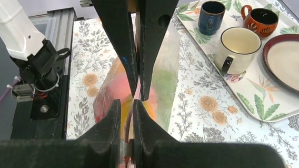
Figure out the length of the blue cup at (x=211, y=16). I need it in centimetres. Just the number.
9.4

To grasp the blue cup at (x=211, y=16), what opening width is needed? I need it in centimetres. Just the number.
6.3

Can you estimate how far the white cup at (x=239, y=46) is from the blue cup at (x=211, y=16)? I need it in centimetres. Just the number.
11.7

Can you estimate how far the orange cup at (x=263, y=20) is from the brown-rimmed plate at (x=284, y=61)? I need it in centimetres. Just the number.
12.8

